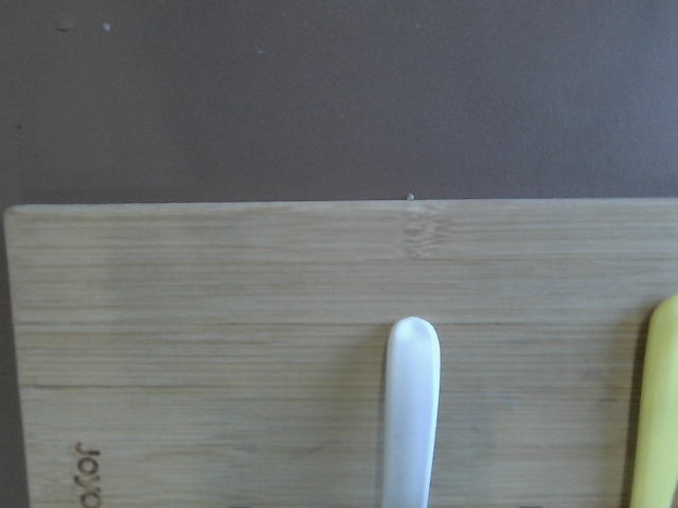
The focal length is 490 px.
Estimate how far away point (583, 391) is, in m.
0.168
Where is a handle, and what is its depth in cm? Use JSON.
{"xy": [413, 354], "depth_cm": 15.7}
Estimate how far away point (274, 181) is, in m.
0.178
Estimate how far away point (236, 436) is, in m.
0.173
